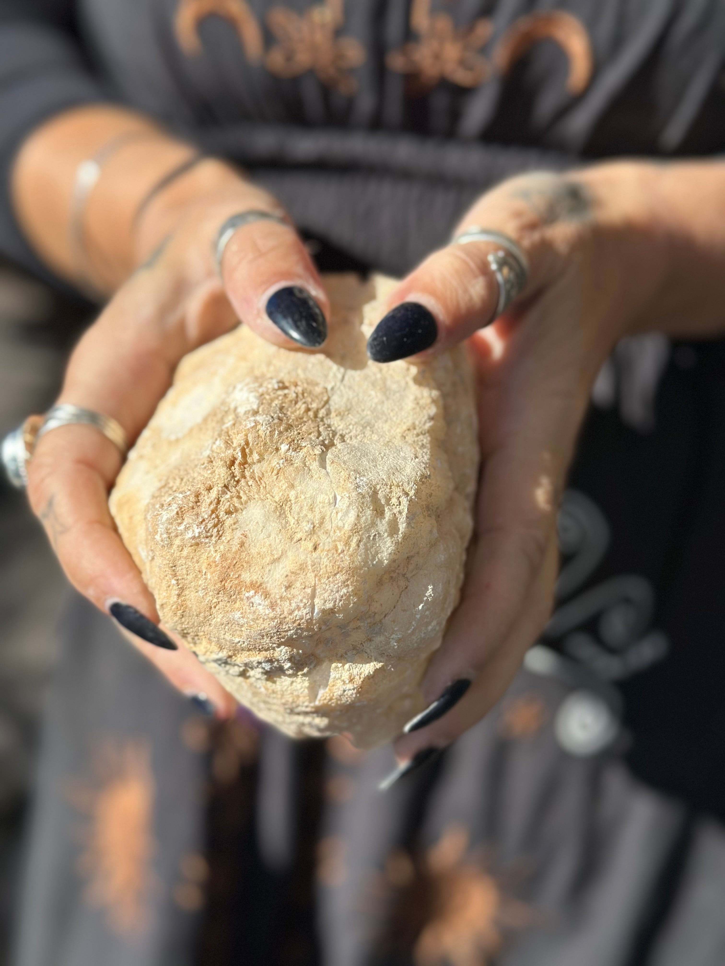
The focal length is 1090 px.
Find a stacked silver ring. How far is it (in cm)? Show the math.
Pixel: (501, 264)
Opposite edges: (476, 225), (519, 295)
Apparent span = sqrt((519 - 476)^2 + (295 - 225)^2) = 82 px
True span ≈ 2.1 cm
Depth = focal length * true span / apparent span = 1090 * 2.1 / 82 = 27.9 cm
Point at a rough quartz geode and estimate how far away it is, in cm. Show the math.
Pixel: (307, 519)
Opposite edges: (311, 731), (327, 279)
Apparent span = sqrt((327 - 311)^2 + (731 - 279)^2) = 452 px
True span ≈ 10.8 cm
Depth = focal length * true span / apparent span = 1090 * 10.8 / 452 = 26.0 cm
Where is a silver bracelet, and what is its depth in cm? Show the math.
Pixel: (84, 192)
Opposite edges: (78, 275), (119, 134)
Apparent span = sqrt((119 - 78)^2 + (275 - 134)^2) = 147 px
True span ≈ 5.1 cm
Depth = focal length * true span / apparent span = 1090 * 5.1 / 147 = 37.8 cm
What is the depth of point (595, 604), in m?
0.373
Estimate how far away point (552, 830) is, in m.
0.388
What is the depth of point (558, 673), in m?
0.380
